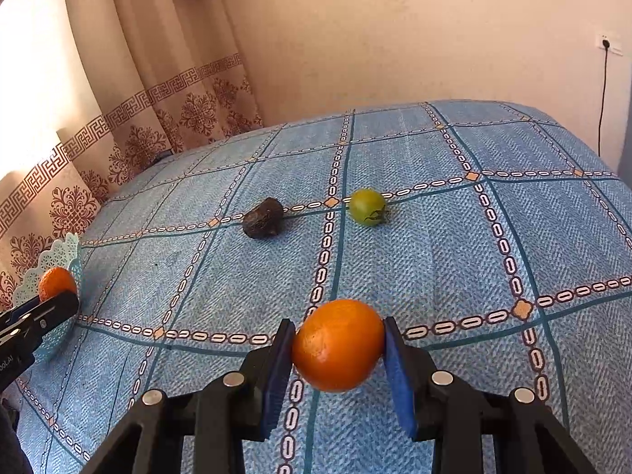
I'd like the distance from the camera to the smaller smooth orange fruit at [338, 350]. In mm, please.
99 millimetres
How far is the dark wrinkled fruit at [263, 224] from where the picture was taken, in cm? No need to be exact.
22 centimetres
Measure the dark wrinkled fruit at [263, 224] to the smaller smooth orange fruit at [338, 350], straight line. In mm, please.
143 millimetres
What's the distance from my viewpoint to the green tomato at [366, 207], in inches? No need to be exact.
8 inches
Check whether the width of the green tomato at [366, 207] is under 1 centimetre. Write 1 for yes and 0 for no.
0
